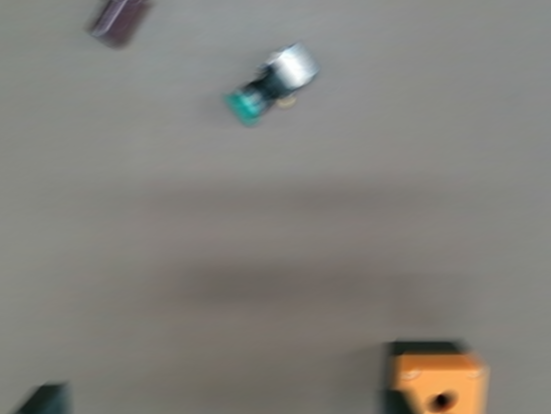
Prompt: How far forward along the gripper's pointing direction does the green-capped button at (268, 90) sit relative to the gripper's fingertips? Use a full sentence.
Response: Counting only the direction the gripper points, the green-capped button at (268, 90) is ahead of the jaw tips by 345 mm.

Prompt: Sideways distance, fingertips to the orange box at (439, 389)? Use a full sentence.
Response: Centering the tool tip on the orange box at (439, 389) calls for a sideways translation of 184 mm right.

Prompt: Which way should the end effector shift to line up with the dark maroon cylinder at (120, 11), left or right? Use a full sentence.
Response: Aligning the TCP with the dark maroon cylinder at (120, 11) requires a shift to the left.

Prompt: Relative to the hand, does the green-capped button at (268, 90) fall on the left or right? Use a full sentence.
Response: Relative to my fingers, the green-capped button at (268, 90) is on my right.

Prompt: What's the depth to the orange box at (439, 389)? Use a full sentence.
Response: The camera sees the orange box at (439, 389) at a depth of 513 mm.

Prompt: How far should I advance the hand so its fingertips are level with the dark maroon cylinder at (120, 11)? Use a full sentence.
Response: In the pointing direction, the distance still to close between the jaws and the dark maroon cylinder at (120, 11) is 335 mm.

